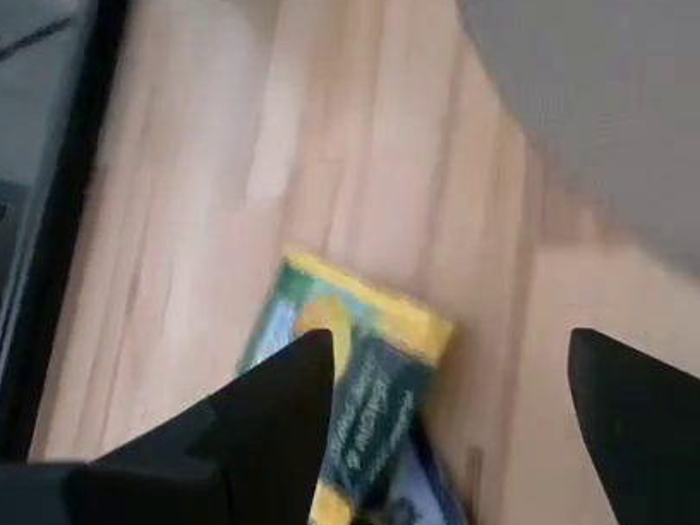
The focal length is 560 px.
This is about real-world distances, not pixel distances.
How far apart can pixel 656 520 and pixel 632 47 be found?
105 mm

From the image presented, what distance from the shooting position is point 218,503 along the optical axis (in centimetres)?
5.8

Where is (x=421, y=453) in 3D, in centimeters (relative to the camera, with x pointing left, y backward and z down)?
(-1.8, -14.1, 4.9)

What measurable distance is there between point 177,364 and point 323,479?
96 mm

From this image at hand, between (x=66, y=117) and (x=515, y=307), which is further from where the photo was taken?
(x=66, y=117)

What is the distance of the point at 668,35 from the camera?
0.12 meters

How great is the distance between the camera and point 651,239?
115 millimetres

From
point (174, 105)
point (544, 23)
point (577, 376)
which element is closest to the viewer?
point (577, 376)

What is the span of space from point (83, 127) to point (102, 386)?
0.14 metres

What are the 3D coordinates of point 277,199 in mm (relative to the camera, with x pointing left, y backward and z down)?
(26, -203, -22)

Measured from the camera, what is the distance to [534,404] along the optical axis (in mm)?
127

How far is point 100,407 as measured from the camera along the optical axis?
253 millimetres

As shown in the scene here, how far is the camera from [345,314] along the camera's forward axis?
0.16m

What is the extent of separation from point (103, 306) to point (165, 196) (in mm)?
61

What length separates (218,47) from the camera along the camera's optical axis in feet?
0.82

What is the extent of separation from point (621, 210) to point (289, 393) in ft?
0.28

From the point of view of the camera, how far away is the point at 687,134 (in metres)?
0.11

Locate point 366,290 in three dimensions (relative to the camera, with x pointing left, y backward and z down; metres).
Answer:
(-0.005, -0.159, 0.008)

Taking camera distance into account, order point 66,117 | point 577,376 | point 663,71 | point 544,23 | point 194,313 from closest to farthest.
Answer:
1. point 577,376
2. point 663,71
3. point 544,23
4. point 194,313
5. point 66,117

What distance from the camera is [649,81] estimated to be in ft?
0.40

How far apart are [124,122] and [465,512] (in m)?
0.25

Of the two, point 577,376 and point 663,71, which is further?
point 663,71

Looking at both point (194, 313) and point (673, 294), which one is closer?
point (673, 294)
